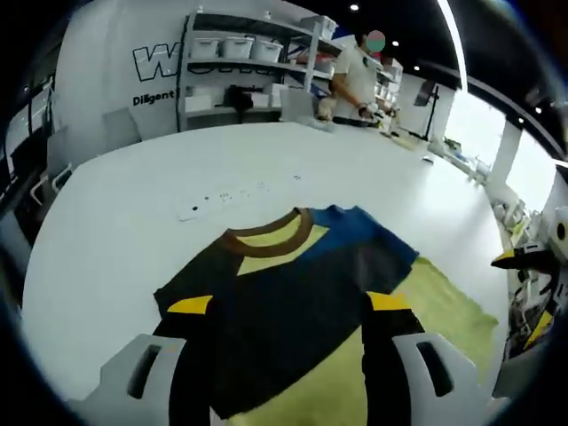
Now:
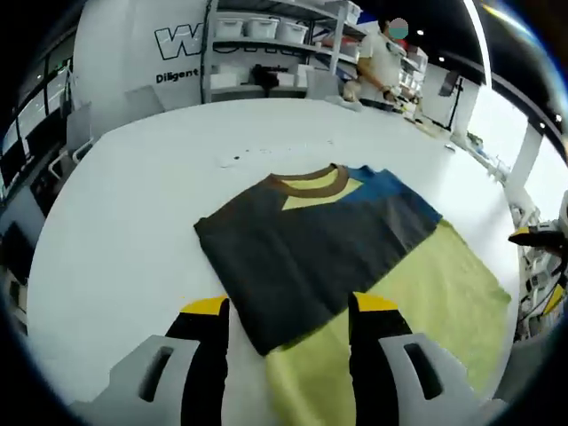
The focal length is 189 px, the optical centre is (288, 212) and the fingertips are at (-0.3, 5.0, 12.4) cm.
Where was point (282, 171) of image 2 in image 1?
[240, 224]
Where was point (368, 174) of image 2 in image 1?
[336, 215]
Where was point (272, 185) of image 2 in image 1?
[227, 245]
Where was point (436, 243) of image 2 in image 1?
[410, 287]
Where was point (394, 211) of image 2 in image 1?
[363, 260]
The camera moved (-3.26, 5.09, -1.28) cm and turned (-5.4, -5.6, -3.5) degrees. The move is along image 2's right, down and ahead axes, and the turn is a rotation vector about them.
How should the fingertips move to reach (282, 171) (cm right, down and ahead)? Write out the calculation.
In image 1: (240, 224)
Lens distortion: small
With the camera's turn undone = (240, 224) rotated by (5.4, 5.6, 3.5) degrees = (259, 204)
Disparity in y = 204 − 171 = 33 px
Pixels from centre = 204 − 212 = -8 px
Depth = (focal length × move down − pixels from centre × move ahead) / disparity = (189 × 5.09 − (-8) × (-1.28)) / 33 = (962.01 − 10.24) / 33 = 951.77 / 33 = 28.8 cm
Right of the camera ≈ -0.9 cm
Down from the camera ≈ -6.4 cm
From the fingertips = (right, down, depth) − fingertips = (-0.9, -6.4, 28.8) − (-0.3, 5.0, 12.4) = (-0.6, -11.4, 16.4) cm
Between the fingers? no
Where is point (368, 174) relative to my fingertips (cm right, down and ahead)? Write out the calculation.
In image 1: (336, 215)
Lens distortion: too large to triangulate
Estimated depth ≈ 31.2 cm
Right of the camera ≈ 14.4 cm
Down from the camera ≈ -6.9 cm
From the fingertips = (right, down, depth) − fingertips = (14.4, -6.9, 31.2) − (-0.3, 5.0, 12.4) = (14.7, -11.9, 18.8) cm
Between the fingers? no
